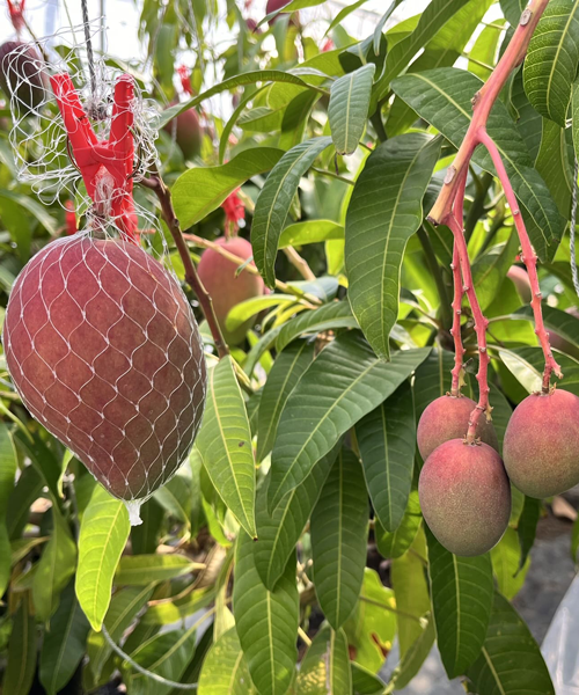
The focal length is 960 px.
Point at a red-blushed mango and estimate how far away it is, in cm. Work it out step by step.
Location: (466, 497)
Opposite edges: (455, 439), (475, 554)
Span in pixels = sqrt((475 - 455)^2 + (554 - 439)^2) = 117 px
True span: about 6.8 cm
Depth = focal length * true span / span in pixels = 960 * 6.8 / 117 = 55.8 cm
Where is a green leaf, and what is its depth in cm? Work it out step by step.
Location: (385, 228)
Opposite edges: (375, 351), (403, 136)
Span in pixels = sqrt((403 - 375)^2 + (351 - 136)^2) = 217 px
True span: about 15.2 cm
Depth = focal length * true span / span in pixels = 960 * 15.2 / 217 = 67.2 cm
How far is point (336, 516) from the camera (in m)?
0.845
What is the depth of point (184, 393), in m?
0.603
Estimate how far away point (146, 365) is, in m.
0.576
